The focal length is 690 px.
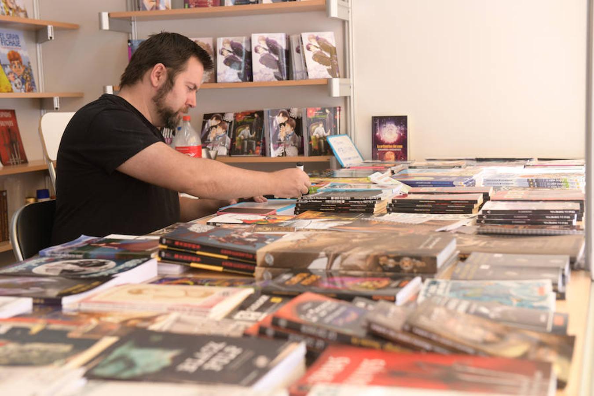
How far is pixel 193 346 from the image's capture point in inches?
34.0

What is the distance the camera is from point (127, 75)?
2.46 metres

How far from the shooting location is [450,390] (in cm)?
72

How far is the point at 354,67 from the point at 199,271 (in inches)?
82.7

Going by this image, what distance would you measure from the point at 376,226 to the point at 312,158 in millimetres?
1647

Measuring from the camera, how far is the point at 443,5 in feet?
10.4

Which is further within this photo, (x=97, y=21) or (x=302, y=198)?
(x=97, y=21)

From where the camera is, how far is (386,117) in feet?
10.7

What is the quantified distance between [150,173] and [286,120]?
1.39 meters

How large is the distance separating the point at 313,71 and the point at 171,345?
252 centimetres

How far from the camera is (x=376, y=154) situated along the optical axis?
3.31 meters

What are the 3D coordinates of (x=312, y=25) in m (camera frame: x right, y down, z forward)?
(0.08, -0.84, 3.36)

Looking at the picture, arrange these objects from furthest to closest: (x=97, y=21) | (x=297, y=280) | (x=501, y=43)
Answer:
(x=97, y=21) → (x=501, y=43) → (x=297, y=280)

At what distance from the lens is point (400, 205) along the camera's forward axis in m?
1.97

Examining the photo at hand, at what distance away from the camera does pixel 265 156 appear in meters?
3.42

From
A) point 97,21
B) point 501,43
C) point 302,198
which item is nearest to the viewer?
point 302,198

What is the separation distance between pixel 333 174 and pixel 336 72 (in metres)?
0.77

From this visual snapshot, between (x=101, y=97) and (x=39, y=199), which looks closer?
(x=101, y=97)

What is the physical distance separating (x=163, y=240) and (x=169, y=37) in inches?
49.6

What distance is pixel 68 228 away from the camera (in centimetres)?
212

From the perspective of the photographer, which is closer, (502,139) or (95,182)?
(95,182)

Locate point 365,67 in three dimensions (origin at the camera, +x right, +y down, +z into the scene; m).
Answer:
(0.33, -0.63, 3.31)

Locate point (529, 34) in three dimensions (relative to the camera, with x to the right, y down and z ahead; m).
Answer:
(1.04, -0.73, 3.07)
